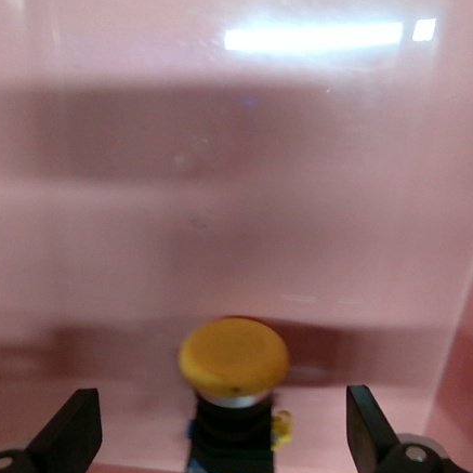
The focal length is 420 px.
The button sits 15.3 cm from the camera.
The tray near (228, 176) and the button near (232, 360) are 6.7 cm apart.
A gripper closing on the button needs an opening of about 4.1 cm.
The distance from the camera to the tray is 14.9 cm.
